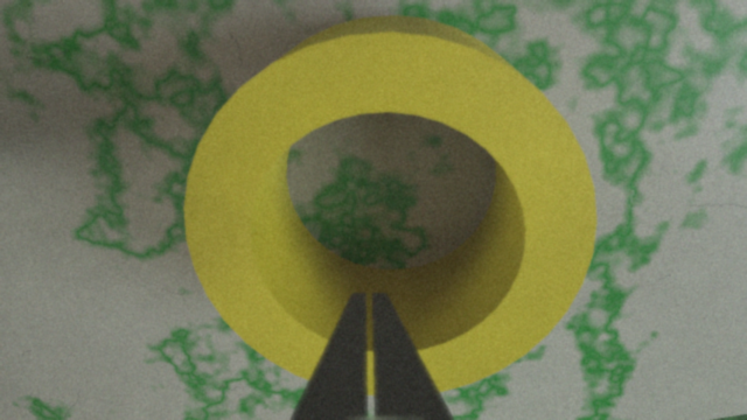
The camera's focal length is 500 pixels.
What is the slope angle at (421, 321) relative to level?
90 degrees
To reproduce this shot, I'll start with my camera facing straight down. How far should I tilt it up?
26 degrees
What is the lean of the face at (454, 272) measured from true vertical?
0 degrees
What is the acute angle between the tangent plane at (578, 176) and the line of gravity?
90 degrees
